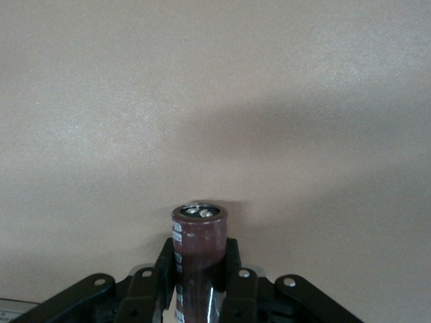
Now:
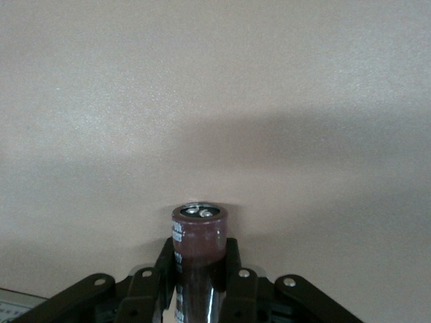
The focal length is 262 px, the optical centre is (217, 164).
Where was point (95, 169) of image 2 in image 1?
[82, 177]
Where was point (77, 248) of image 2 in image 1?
[72, 254]
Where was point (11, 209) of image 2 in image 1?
[6, 222]
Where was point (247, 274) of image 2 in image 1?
on the gripper
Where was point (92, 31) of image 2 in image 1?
[63, 44]
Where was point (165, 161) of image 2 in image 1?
[146, 161]
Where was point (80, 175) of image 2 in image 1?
[68, 184]
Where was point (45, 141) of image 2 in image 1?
[31, 154]
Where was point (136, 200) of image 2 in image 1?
[123, 202]
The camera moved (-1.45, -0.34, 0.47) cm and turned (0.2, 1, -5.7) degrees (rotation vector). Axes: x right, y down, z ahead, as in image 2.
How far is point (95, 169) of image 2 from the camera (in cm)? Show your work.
Match in image 1: (82, 177)
Lens distortion: small
Without the rotation = (82, 177) rotated by (-0.2, -1, 5.7) degrees = (75, 164)
Shift in x = 75 − 95 = -20 px
Pixels from centre = 75 − 217 = -142 px
Depth = (focal length × move right − pixels from centre × move ahead) / shift = (262 × (-1.45) − (-142) × 0.47) / (-20) = (-379.9 − (-66.74)) / (-20) = -313.16 / (-20) = 15.7 cm
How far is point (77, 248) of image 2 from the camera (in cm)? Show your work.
Match in image 1: (72, 254)
Lens distortion: small
Without the rotation = (72, 254) rotated by (-0.2, -1, 5.7) degrees = (57, 241)
Shift in x = 57 − 77 = -20 px
Pixels from centre = 57 − 217 = -160 px
Depth = (focal length × move right − pixels from centre × move ahead) / shift = (262 × (-1.45) − (-160) × 0.47) / (-20) = (-379.9 − (-75.2)) / (-20) = -304.7 / (-20) = 15.2 cm
